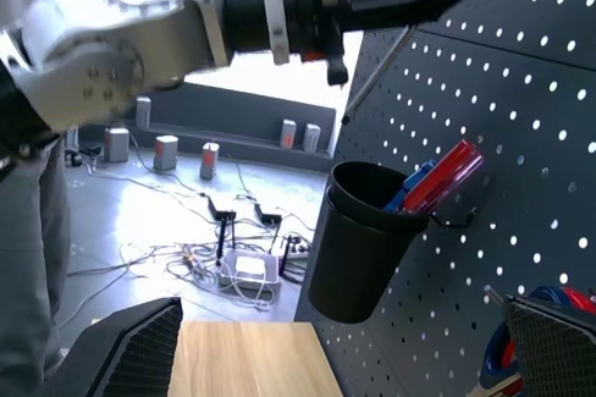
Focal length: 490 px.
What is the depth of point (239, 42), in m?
0.261
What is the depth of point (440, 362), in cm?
38.2
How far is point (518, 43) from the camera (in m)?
0.311
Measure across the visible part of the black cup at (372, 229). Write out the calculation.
Physical size ≈ 12.3 cm
Edges: (357, 321), (383, 168)
Size in pixels = √((383 - 357)² + (321 - 168)²) = 155 px
